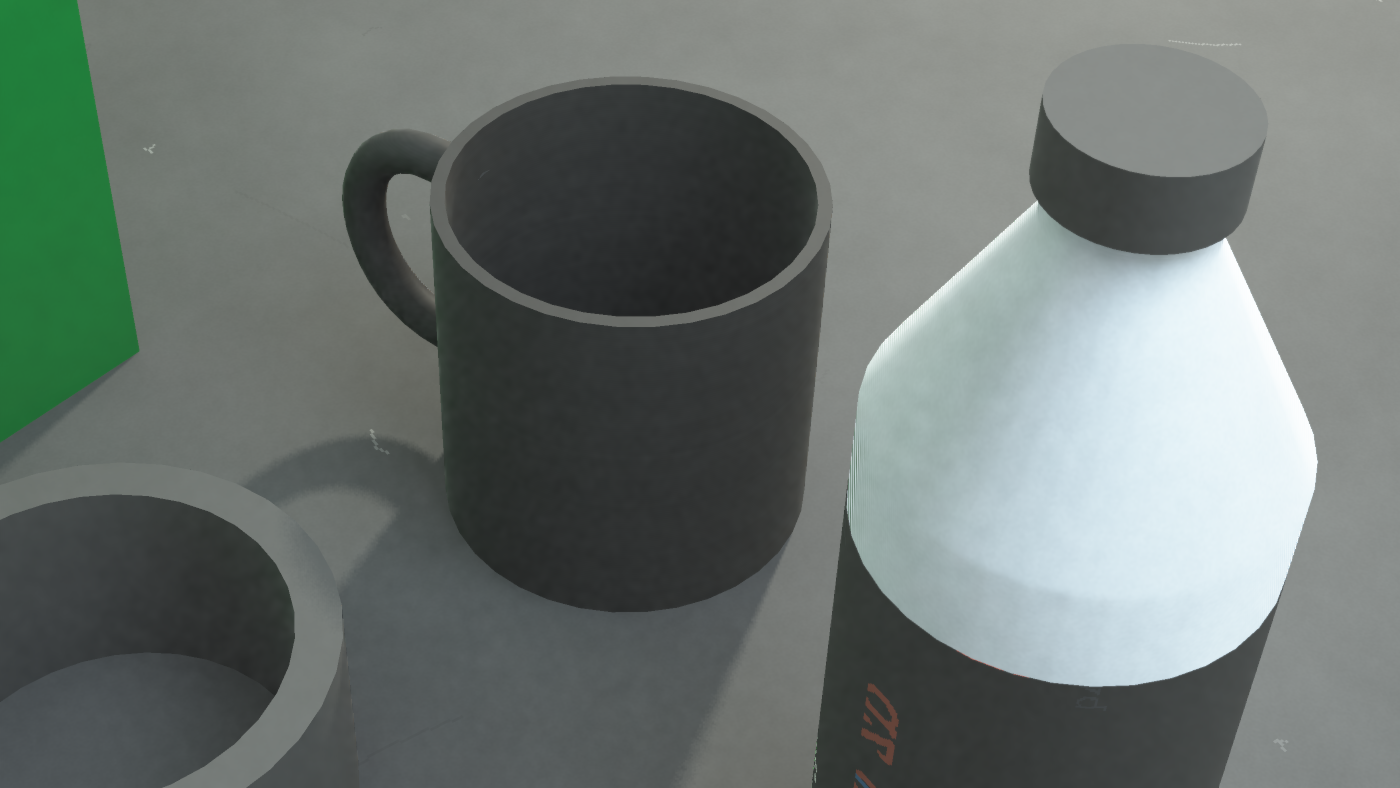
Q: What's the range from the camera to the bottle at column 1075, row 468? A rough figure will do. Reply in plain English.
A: The bottle at column 1075, row 468 sits about 0.31 meters away.
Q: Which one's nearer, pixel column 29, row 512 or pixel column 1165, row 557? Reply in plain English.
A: I'd say pixel column 1165, row 557.
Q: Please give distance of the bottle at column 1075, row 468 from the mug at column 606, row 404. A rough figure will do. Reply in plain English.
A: It comes to 0.15 meters.
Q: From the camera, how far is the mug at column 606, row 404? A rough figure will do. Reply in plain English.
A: I'd estimate 0.45 meters.
